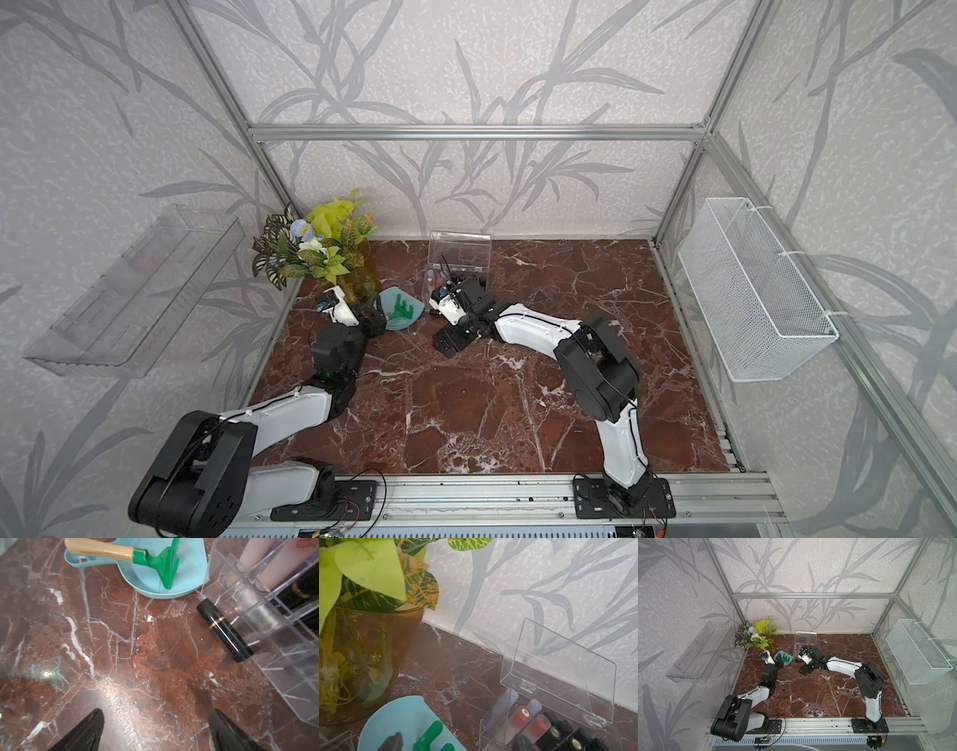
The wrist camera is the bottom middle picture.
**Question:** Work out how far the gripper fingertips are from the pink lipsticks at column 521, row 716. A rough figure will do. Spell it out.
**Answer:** nineteen centimetres

